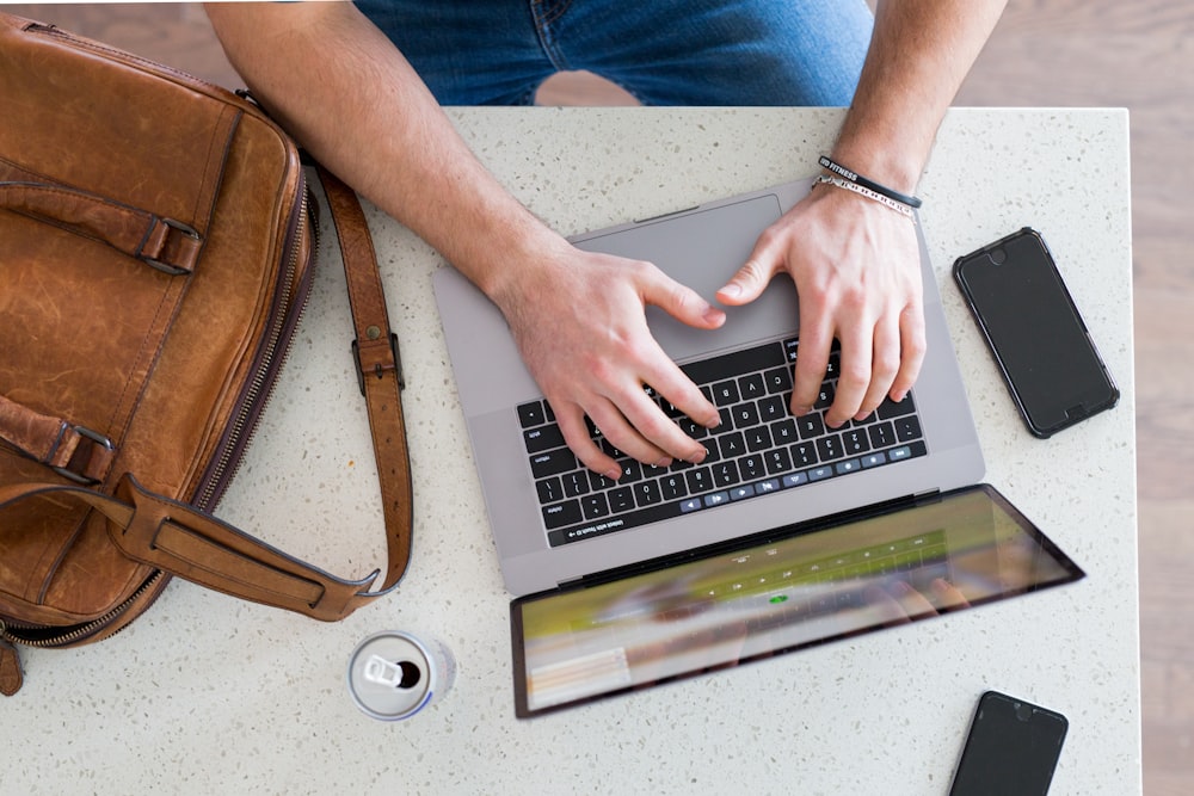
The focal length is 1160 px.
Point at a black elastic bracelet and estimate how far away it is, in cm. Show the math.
Pixel: (868, 183)
Edges: (818, 160), (919, 205)
Span in pixels = √((919 - 818)² + (205 - 160)²) = 111 px
Actual span ≈ 7.7 cm
Distance = focal length · actual span / span in pixels = 1160 · 7.7 / 111 = 80.5 cm
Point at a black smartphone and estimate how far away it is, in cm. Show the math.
Pixel: (1035, 332)
Edges: (992, 244), (1078, 420)
Span in pixels = √((1078 - 992)² + (420 - 244)²) = 196 px
Actual span ≈ 13.7 cm
Distance = focal length · actual span / span in pixels = 1160 · 13.7 / 196 = 81.1 cm
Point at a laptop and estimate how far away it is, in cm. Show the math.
Pixel: (740, 461)
Edges: (478, 470), (965, 394)
Span in pixels = √((965 - 478)² + (470 - 394)²) = 493 px
Actual span ≈ 33.7 cm
Distance = focal length · actual span / span in pixels = 1160 · 33.7 / 493 = 79.3 cm
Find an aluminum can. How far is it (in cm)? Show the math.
Pixel: (399, 674)
Edges: (349, 685), (455, 662)
Span in pixels = √((455 - 349)² + (685 - 662)²) = 108 px
Actual span ≈ 7.1 cm
Distance = focal length · actual span / span in pixels = 1160 · 7.1 / 108 = 76.3 cm
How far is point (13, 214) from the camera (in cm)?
76.4
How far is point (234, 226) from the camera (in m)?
0.77
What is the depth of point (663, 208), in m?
0.83
